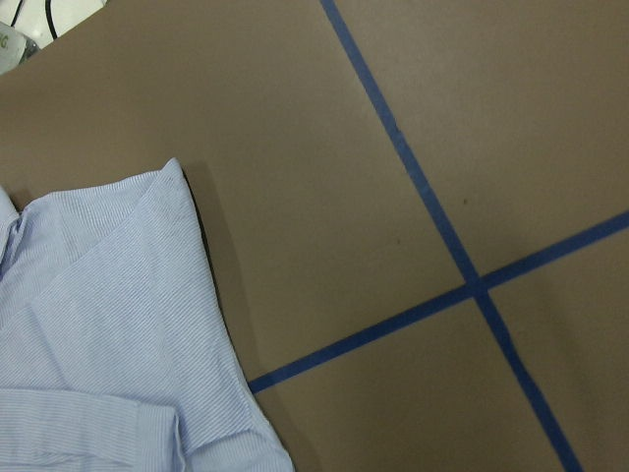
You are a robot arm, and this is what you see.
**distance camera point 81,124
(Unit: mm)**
440 mm

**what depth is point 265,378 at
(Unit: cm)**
34.2 cm

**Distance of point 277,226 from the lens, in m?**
0.362 m

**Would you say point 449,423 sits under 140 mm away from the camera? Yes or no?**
no

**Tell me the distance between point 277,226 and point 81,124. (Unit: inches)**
9.2 in

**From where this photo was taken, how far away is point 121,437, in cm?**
36.0 cm

